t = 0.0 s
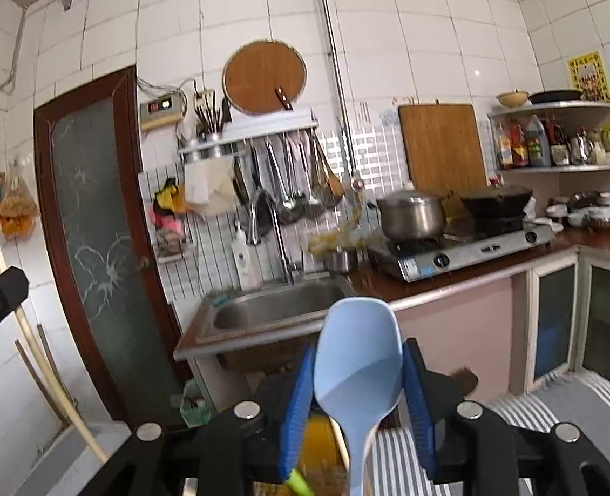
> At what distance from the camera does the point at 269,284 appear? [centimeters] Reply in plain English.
Its depth is about 136.8 cm.
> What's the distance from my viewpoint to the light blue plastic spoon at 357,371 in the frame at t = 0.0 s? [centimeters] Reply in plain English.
About 11.4 cm.
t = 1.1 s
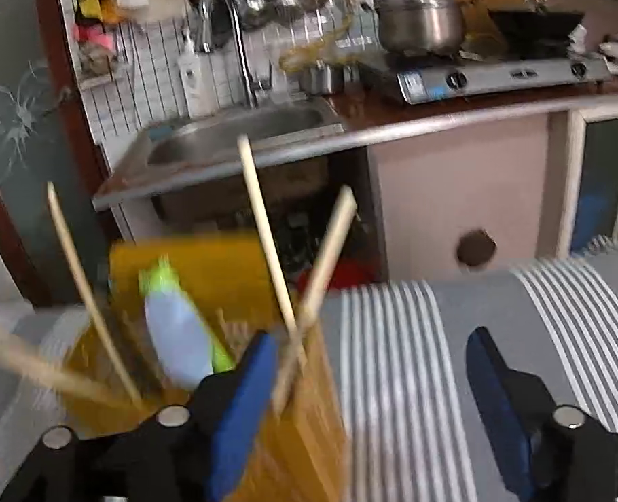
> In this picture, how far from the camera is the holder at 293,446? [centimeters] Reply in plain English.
Around 17.9 cm.
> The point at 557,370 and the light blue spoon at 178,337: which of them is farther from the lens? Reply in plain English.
I'd go with the point at 557,370.
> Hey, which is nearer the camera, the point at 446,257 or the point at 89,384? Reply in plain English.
The point at 89,384, by the look of it.
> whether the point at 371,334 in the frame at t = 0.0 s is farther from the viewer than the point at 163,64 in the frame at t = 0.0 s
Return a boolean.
False
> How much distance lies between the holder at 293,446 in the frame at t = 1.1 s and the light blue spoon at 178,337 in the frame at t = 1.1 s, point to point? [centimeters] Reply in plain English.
approx 8.0 cm
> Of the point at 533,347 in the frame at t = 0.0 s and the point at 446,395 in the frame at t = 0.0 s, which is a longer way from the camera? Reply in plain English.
The point at 533,347 in the frame at t = 0.0 s is further away.
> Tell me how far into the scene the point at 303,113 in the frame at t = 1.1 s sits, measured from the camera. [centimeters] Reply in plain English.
About 106.1 cm.
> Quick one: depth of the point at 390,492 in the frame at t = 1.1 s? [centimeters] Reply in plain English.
Estimated at 23.8 cm.
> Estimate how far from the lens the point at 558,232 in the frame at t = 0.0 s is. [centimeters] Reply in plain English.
Its depth is about 122.2 cm.
